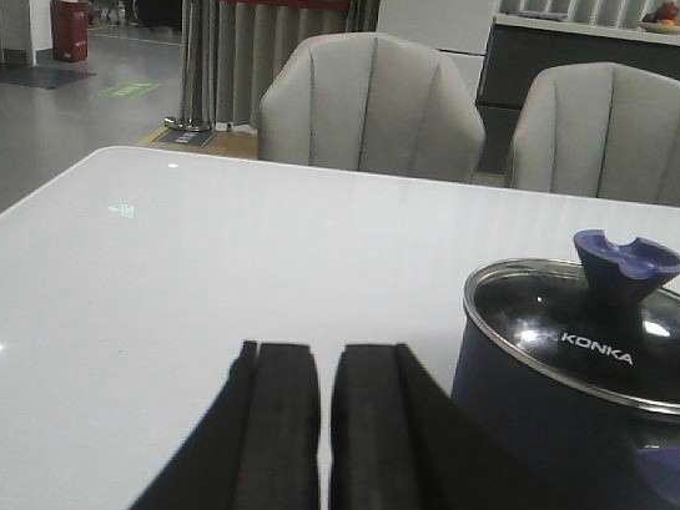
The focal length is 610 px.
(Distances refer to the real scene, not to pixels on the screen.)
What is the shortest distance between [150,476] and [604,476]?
0.792 ft

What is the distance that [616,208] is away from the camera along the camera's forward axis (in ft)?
2.937

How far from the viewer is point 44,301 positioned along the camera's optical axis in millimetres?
490

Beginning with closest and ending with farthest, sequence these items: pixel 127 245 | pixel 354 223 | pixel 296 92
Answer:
pixel 127 245
pixel 354 223
pixel 296 92

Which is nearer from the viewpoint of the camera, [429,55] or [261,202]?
[261,202]

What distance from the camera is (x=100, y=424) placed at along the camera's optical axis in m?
0.371

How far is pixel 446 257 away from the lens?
2.171ft

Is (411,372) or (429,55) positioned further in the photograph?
(429,55)

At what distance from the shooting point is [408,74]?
4.363ft

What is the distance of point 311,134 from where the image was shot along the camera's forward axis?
1328 millimetres

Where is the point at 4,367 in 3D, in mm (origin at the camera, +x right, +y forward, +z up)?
(-224, 410, -75)

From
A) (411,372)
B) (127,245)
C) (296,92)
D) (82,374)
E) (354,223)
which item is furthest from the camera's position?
(296,92)

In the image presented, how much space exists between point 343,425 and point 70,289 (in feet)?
1.557

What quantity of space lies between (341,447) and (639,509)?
0.305 m

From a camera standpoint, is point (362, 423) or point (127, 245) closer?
point (362, 423)

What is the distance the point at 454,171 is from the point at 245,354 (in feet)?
4.005

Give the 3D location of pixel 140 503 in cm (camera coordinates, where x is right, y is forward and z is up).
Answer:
(-2.3, 7.1, -2.8)

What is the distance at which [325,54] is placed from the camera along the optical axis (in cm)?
131.3

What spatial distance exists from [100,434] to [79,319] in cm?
13.5

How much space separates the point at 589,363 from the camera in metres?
0.320

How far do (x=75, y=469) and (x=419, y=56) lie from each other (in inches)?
46.37

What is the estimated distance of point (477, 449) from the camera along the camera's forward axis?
82mm

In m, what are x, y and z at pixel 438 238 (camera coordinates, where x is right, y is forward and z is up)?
(0.114, 0.712, 0.019)
